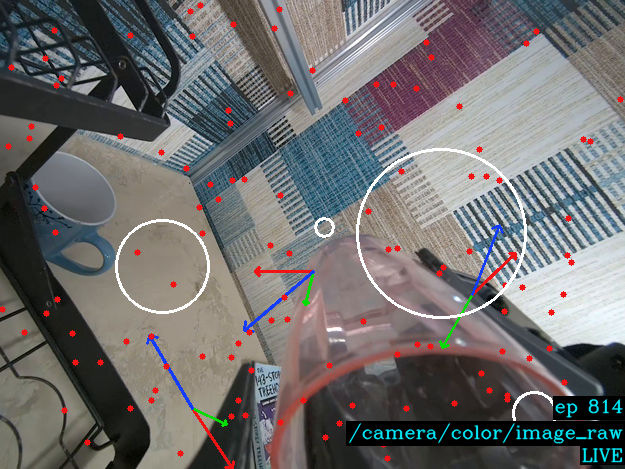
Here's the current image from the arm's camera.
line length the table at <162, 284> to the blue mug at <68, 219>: 23.2 cm
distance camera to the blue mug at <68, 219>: 21.6 cm
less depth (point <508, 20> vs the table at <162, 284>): the table at <162, 284>
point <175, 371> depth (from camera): 37.5 cm
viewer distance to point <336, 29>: 57.0 cm
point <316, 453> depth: 6.7 cm
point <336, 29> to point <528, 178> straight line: 48.0 cm
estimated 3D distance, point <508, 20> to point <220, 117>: 63.2 cm
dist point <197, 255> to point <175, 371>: 24.1 cm
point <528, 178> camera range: 55.6 cm
